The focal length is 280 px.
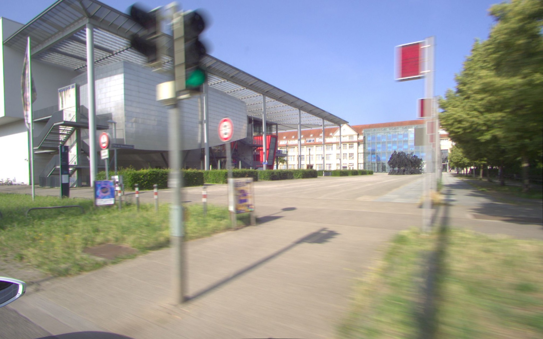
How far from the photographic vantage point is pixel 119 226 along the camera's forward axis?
686 cm

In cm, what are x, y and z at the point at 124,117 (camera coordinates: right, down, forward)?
(-1703, -629, 3200)

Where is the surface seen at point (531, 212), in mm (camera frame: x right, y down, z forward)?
(7968, 1131, 8514)

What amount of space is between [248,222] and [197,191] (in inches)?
526

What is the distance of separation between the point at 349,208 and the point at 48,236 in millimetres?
8779

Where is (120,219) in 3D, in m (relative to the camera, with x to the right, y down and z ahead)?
(-4.57, 1.29, 8.36)

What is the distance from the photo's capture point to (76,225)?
284 inches

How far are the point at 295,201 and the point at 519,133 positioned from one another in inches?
321

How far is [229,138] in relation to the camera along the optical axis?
7.42m

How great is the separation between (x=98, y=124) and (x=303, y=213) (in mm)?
31566

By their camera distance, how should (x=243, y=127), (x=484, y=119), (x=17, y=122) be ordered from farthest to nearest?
(x=243, y=127), (x=17, y=122), (x=484, y=119)

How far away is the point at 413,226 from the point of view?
23.4 feet

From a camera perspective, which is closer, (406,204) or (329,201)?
(406,204)

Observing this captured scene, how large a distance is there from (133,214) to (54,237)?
10.3 ft

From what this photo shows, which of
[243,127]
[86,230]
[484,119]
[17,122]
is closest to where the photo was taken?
[86,230]

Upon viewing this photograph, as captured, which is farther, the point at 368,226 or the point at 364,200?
the point at 364,200

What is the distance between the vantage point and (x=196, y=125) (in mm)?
40682

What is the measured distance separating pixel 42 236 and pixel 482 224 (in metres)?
10.6

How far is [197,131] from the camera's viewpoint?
4108 cm

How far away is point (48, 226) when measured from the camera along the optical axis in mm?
6842

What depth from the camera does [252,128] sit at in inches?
2242

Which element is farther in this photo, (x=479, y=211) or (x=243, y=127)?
(x=243, y=127)

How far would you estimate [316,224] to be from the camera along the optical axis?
7.57 m
